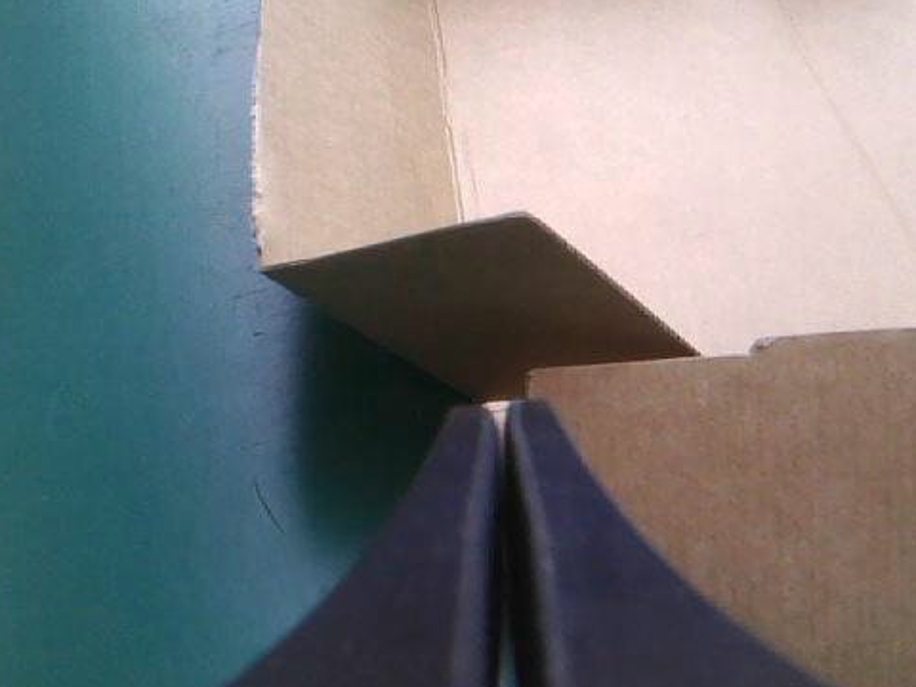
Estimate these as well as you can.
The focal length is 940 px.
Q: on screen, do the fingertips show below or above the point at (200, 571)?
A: Above.
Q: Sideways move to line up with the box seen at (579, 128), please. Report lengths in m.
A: Right 0.039 m.
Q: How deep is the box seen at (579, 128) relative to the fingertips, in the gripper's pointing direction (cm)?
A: 30.1 cm.
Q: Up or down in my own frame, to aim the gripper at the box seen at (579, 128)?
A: Down.
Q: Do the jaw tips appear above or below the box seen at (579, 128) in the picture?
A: Below.
